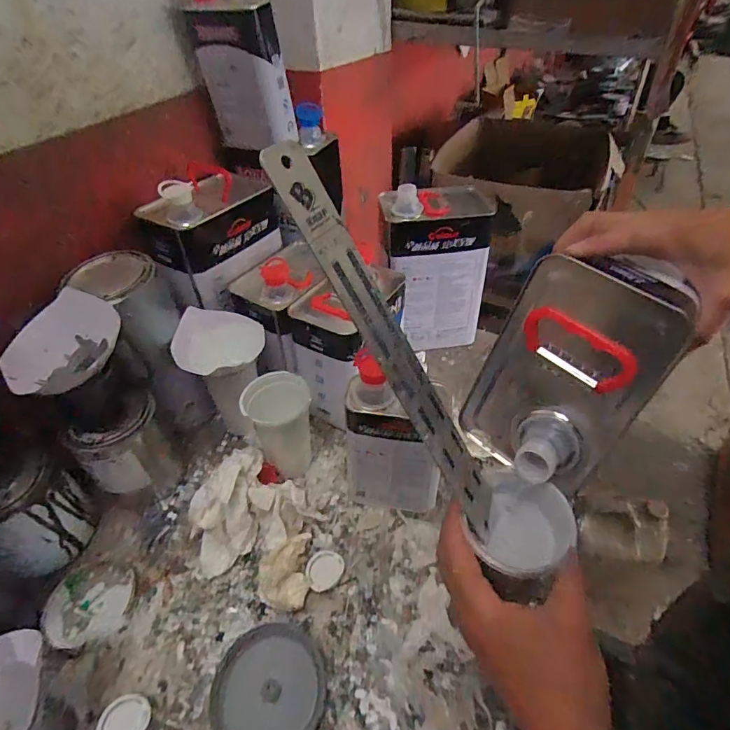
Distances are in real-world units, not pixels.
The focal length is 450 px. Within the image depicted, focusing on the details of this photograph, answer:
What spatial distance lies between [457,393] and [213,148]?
533 millimetres

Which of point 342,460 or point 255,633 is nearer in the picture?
point 255,633

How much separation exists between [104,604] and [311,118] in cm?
69.1

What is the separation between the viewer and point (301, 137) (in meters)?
0.683

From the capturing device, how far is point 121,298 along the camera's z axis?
53.3 centimetres

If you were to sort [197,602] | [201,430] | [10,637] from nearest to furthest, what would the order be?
1. [10,637]
2. [197,602]
3. [201,430]

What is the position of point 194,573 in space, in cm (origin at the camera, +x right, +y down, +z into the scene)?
(-19.9, 24.2, 55.8)

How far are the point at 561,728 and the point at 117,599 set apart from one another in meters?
0.486

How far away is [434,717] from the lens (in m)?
0.449

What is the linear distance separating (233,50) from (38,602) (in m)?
0.712

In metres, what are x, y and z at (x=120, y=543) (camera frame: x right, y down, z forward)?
(-0.300, 0.217, 0.587)

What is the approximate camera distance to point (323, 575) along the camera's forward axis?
1.742 ft

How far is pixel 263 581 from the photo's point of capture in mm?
511

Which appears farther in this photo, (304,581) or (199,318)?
(199,318)

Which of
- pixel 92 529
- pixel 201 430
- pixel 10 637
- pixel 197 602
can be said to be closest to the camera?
pixel 10 637

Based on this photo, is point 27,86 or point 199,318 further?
point 199,318

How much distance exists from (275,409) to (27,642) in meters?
0.310

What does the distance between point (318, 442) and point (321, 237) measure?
1.545 ft

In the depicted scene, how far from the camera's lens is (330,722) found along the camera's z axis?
0.449m

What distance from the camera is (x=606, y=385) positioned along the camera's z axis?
11.83 inches

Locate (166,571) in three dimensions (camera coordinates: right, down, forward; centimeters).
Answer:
(-23.2, 24.1, 56.1)

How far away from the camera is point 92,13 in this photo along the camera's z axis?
1.622 ft

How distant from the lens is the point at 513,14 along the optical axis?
2.657ft
